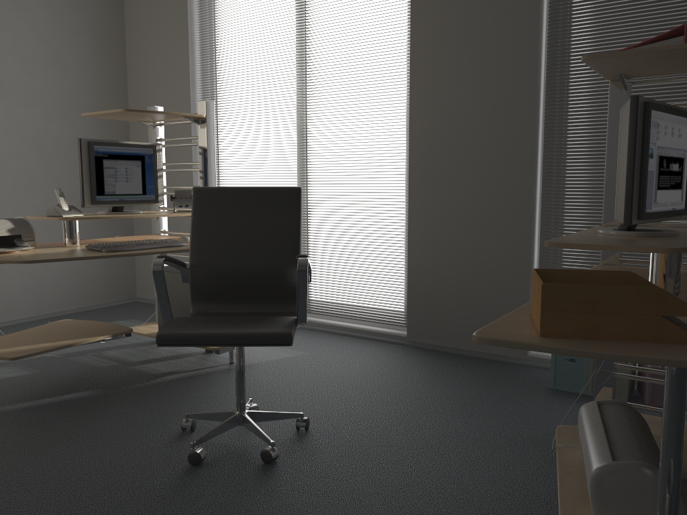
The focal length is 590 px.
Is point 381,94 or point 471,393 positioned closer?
point 471,393

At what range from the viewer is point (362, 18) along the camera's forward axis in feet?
13.1

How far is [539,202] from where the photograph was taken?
3512 mm

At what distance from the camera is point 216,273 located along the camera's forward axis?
257 centimetres

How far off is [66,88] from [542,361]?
415 cm

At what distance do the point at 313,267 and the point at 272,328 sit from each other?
7.45 feet

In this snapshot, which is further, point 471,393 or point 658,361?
point 471,393

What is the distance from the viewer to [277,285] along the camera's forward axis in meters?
2.59

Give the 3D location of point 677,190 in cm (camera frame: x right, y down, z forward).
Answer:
(111, -22, 198)

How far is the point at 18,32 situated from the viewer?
446 cm

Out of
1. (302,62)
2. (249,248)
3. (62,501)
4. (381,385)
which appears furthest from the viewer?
(302,62)

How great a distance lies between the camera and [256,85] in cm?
469

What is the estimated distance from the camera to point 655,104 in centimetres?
177

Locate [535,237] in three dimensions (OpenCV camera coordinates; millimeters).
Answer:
(1128, -116, 3491)

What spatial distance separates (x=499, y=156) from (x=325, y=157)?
1397mm

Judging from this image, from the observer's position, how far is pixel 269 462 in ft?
7.39

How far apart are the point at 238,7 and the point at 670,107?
356 centimetres

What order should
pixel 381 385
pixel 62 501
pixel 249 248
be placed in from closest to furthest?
pixel 62 501 < pixel 249 248 < pixel 381 385

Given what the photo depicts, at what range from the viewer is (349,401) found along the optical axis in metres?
2.92

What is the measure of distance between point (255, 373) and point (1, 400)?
126 cm

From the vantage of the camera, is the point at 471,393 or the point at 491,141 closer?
the point at 471,393

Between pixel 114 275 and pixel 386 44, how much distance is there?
3120 mm

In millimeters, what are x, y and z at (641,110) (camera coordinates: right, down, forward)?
(871, -428, 1737)
